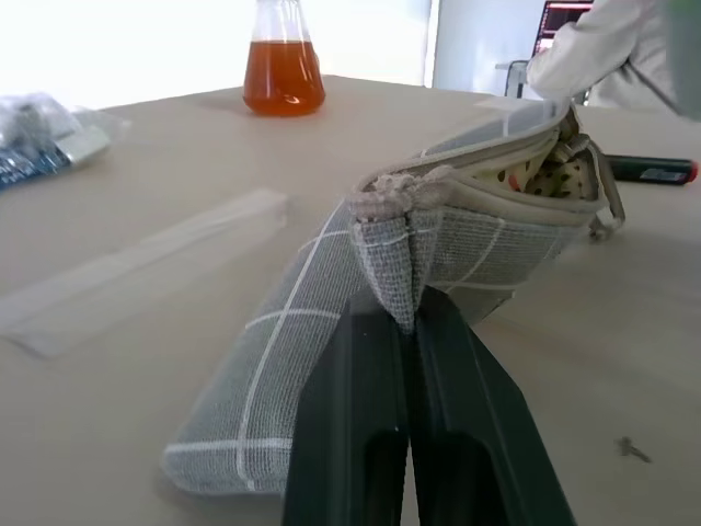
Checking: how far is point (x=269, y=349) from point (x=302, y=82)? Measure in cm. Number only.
52.4

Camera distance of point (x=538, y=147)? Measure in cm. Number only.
14.3

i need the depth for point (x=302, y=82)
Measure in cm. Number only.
56.2

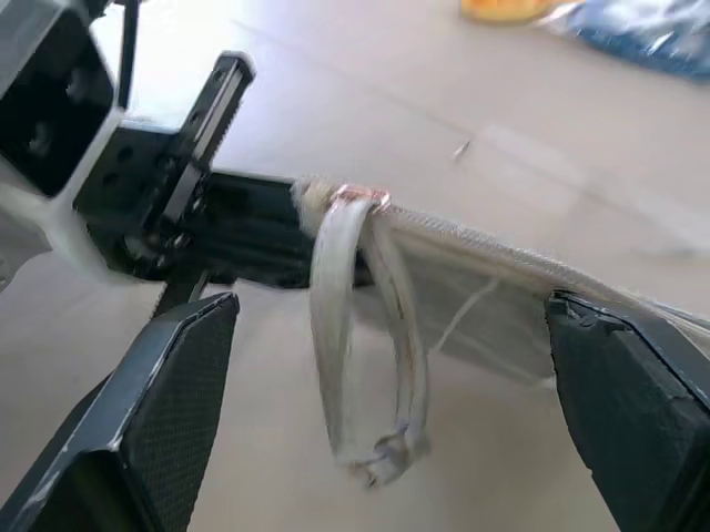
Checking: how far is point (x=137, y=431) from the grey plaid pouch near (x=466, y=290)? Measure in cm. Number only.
8.1

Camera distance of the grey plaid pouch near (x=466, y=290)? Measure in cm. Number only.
11.2

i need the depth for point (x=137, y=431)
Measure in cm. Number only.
5.8

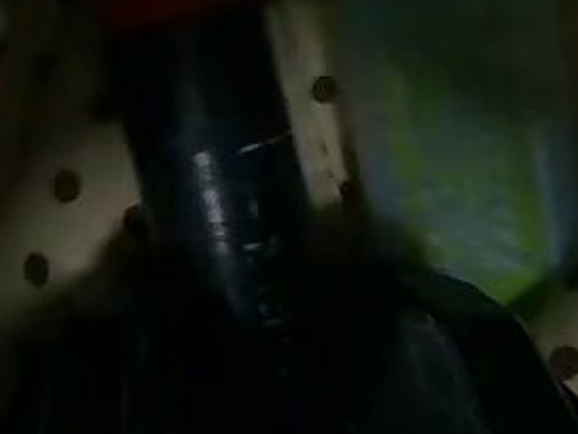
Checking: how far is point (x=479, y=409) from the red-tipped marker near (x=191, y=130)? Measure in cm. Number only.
3.9

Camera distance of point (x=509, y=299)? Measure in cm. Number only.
9.8

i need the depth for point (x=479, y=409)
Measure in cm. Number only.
6.8

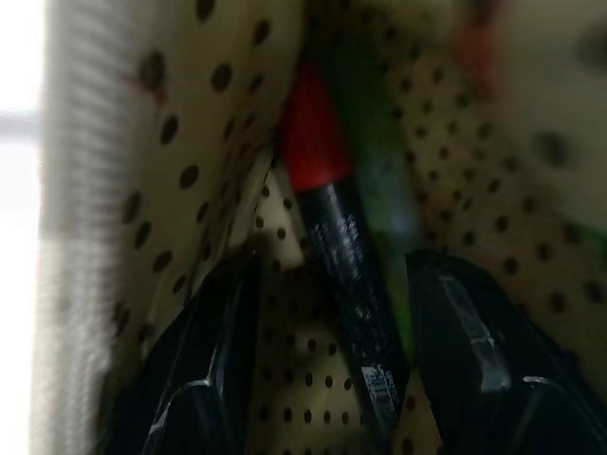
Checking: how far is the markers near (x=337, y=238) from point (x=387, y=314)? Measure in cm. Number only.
2.7

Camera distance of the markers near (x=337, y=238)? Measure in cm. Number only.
11.3

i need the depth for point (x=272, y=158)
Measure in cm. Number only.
12.0

